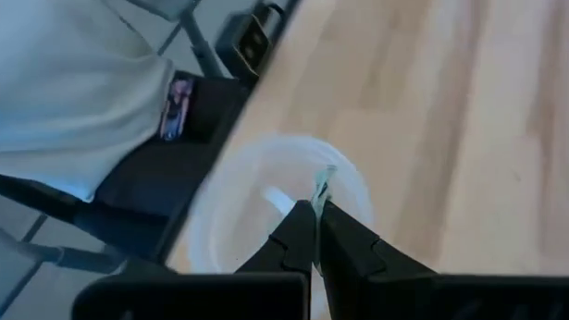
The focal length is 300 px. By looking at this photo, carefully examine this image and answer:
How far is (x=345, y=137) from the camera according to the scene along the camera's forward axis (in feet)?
0.78

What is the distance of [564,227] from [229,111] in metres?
0.26

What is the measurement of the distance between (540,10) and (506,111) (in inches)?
3.78

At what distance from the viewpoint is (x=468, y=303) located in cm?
3.5

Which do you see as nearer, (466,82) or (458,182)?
(458,182)

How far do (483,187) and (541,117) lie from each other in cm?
6.1

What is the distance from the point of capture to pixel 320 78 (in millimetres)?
278

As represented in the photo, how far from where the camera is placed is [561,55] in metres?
0.21

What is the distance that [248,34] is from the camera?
0.969ft

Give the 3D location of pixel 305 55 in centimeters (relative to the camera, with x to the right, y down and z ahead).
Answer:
(2.1, -10.4, 30.0)

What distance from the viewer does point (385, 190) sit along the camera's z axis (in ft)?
0.68

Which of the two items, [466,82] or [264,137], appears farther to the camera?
[264,137]

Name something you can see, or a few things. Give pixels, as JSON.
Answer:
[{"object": "sachet", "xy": [324, 182]}]

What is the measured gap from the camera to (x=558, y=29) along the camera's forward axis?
21.6 cm

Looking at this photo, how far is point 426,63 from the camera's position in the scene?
243 millimetres

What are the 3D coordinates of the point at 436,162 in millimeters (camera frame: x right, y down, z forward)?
(103, 2, 202)

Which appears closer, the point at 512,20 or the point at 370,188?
the point at 370,188

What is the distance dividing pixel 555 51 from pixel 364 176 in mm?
158
